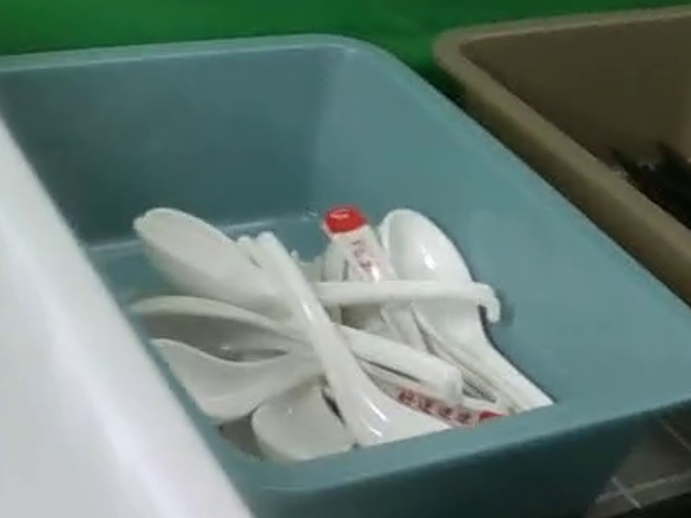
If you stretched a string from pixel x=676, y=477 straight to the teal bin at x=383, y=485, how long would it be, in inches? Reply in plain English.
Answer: The distance from pixel x=676, y=477 to the teal bin at x=383, y=485 is 8 inches.
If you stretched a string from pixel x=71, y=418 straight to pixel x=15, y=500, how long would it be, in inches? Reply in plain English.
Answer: The distance from pixel x=71, y=418 to pixel x=15, y=500 is 2 inches.
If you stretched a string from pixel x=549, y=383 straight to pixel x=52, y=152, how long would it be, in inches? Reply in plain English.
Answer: The distance from pixel x=549, y=383 to pixel x=52, y=152 is 10 inches.
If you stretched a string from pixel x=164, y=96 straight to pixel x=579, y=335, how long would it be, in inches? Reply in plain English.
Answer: The distance from pixel x=164, y=96 to pixel x=579, y=335 is 9 inches.
